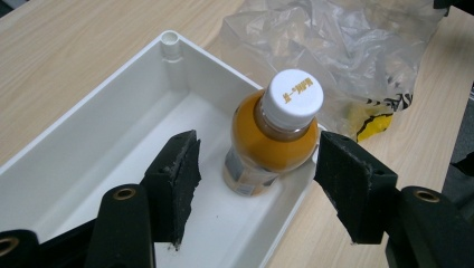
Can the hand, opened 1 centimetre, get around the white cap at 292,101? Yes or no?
no

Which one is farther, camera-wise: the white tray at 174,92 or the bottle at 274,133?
the white tray

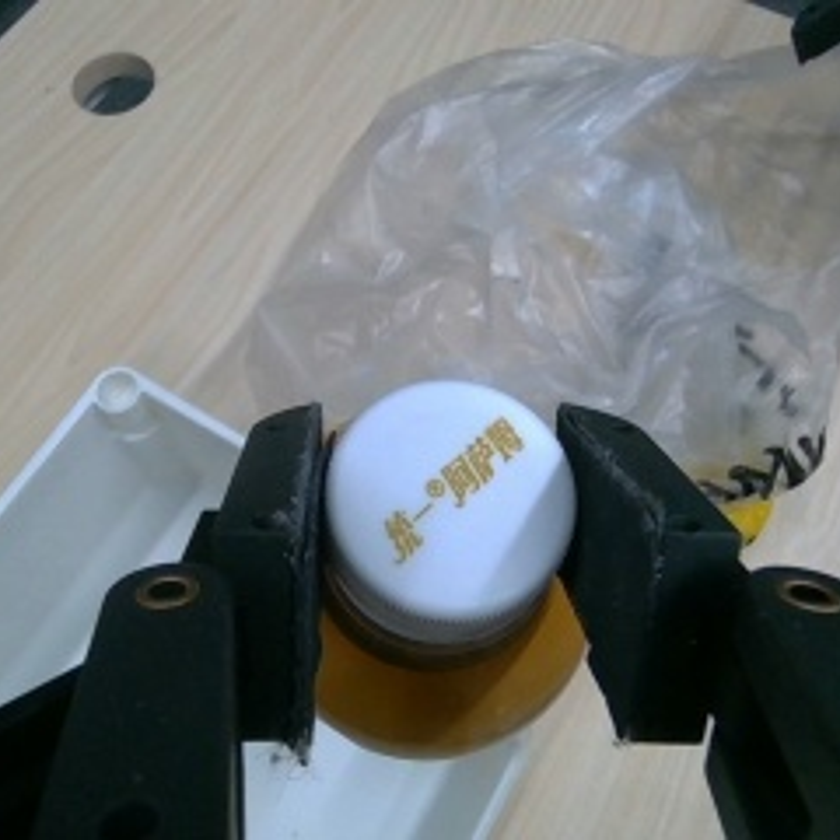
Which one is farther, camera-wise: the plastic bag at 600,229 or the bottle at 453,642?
the plastic bag

